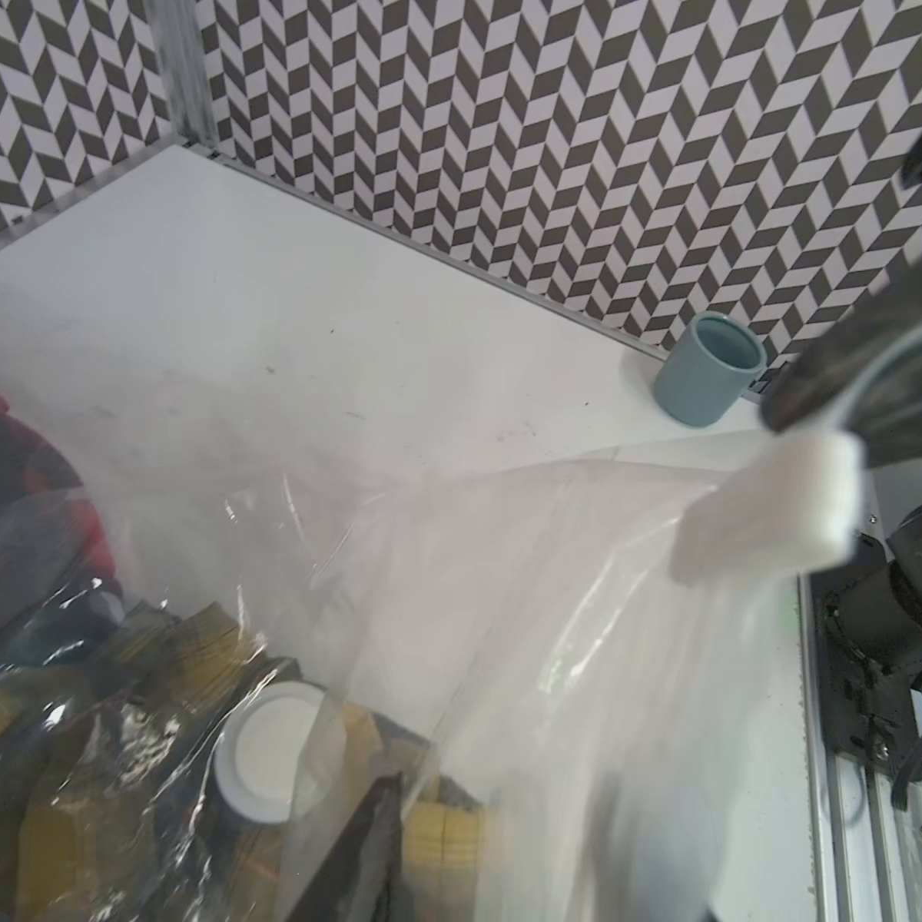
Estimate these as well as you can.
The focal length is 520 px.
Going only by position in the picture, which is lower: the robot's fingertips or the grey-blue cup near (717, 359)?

the robot's fingertips

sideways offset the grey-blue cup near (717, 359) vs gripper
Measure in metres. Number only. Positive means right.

0.221

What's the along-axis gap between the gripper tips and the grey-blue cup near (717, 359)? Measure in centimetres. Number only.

36.5

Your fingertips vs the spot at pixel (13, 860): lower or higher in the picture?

higher

